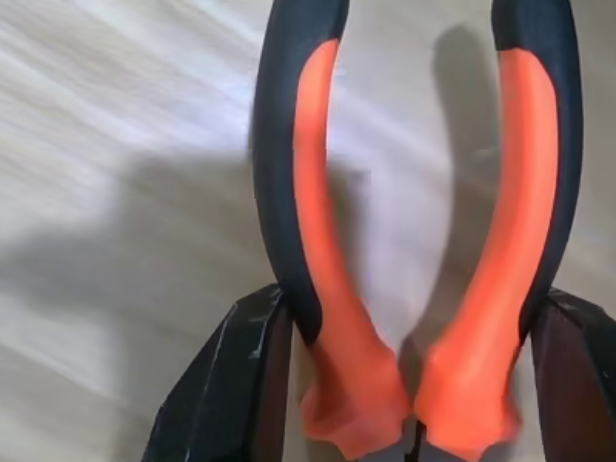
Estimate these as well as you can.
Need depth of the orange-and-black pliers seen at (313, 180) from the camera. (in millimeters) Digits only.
108
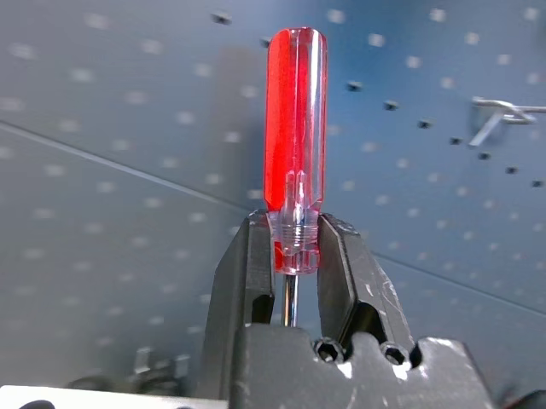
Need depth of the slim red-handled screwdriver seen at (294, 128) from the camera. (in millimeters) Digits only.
120
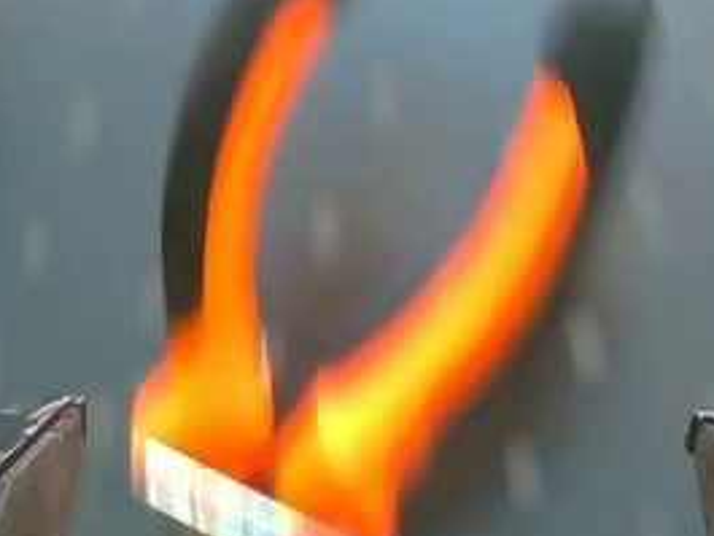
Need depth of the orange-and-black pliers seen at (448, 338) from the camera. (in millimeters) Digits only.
165
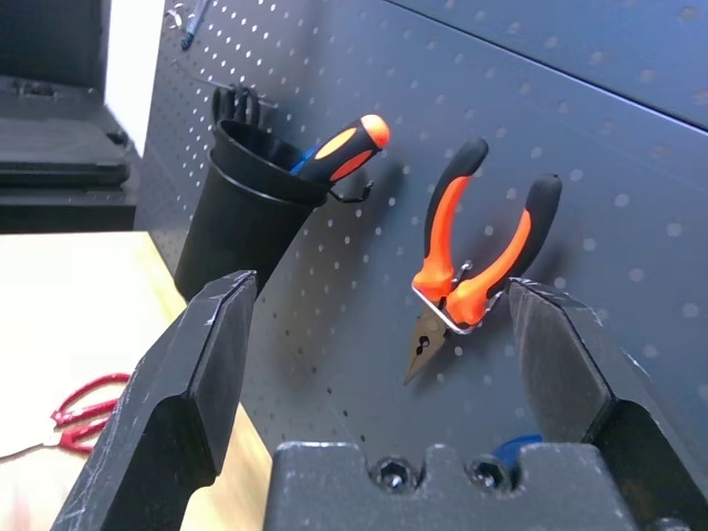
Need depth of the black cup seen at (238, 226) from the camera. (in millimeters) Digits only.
277
